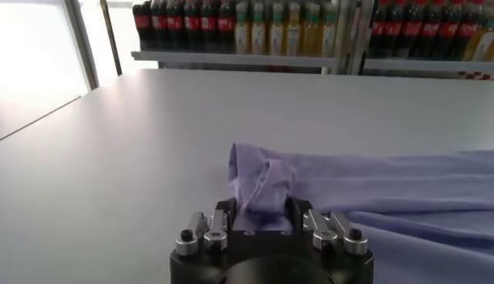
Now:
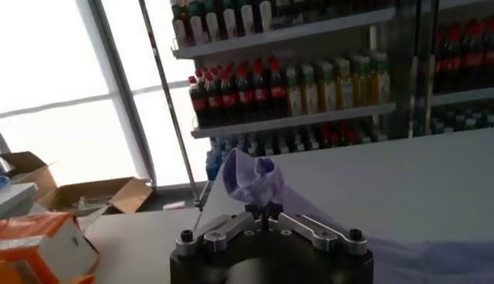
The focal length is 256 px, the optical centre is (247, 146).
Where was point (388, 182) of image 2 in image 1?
[267, 98]
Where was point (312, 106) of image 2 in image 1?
[257, 46]
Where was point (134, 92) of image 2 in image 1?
[82, 4]
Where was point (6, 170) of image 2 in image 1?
out of view
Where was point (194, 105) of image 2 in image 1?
[136, 22]
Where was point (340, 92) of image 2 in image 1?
[286, 37]
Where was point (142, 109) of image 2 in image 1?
[91, 26]
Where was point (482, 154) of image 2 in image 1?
[359, 91]
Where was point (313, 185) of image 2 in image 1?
[201, 92]
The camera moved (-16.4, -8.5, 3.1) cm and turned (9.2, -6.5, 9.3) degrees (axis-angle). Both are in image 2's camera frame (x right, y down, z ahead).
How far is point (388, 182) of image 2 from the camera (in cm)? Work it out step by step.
Same point in image 1: (267, 98)
Lens distortion: small
Corrected for the turn = (267, 98) rotated by (-9.2, 6.5, -9.3) degrees = (291, 134)
Disparity in x = 291 - 388 = -97 px
Pixels from centre = 291 - 247 = 44 px
Depth = (focal length * move right - pixels from centre * move ahead) / disparity = (256 * (-16.4) - 44 * 3.1) / (-97) = (-4198.4 - 136.4) / (-97) = -4334.8 / (-97) = 44.7 cm
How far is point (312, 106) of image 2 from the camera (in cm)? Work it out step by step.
Same point in image 1: (257, 46)
Lens distortion: small
Corrected for the turn = (257, 46) rotated by (-9.2, 6.5, -9.3) degrees = (273, 88)
Disparity in x = 273 - 312 = -39 px
Pixels from centre = 273 - 247 = 26 px
Depth = (focal length * move right - pixels from centre * move ahead) / disparity = (256 * (-16.4) - 26 * 3.1) / (-39) = (-4198.4 - 80.6) / (-39) = -4279 / (-39) = 109.7 cm
